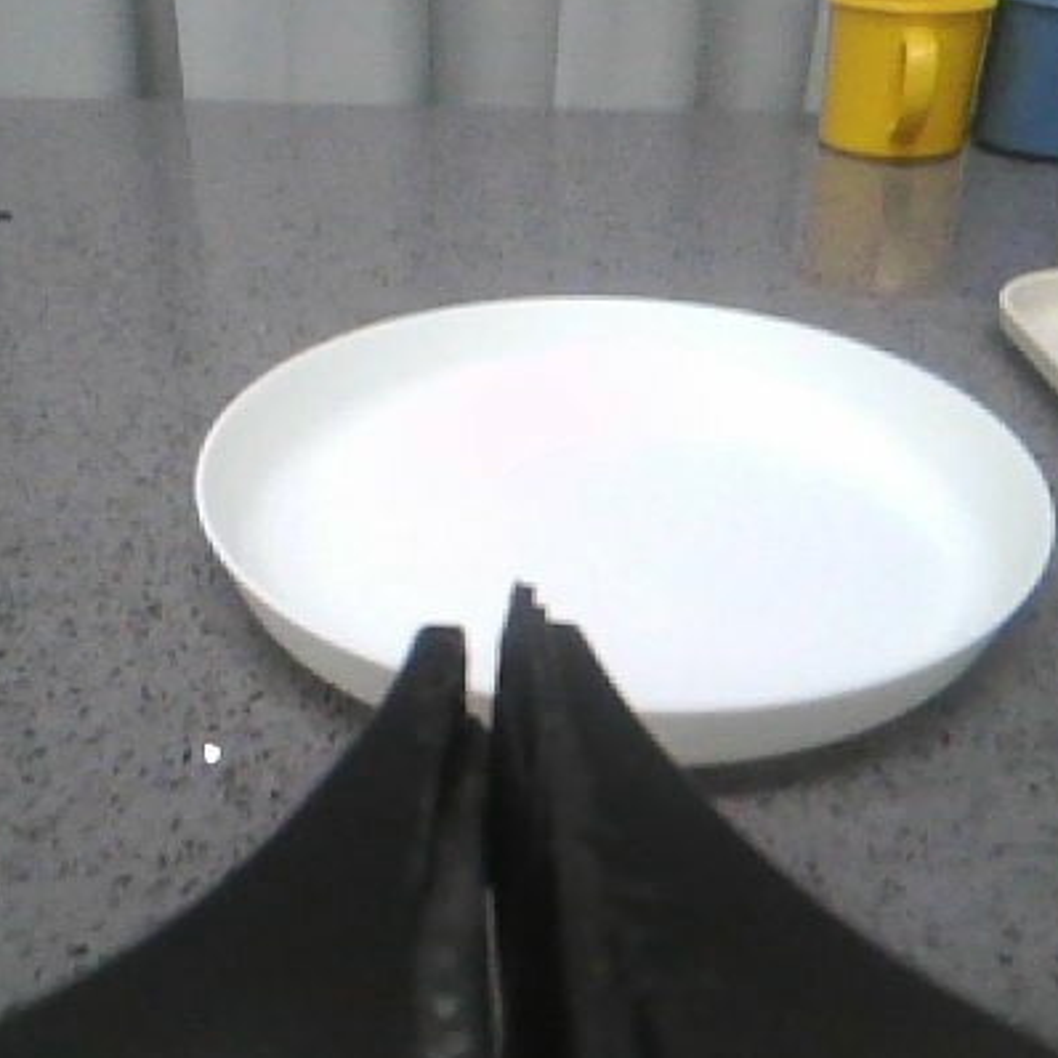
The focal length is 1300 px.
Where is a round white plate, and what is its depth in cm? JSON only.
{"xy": [623, 506], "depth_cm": 31.1}
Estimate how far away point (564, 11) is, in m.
0.684
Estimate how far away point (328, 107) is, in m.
0.696
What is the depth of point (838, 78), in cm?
60.6
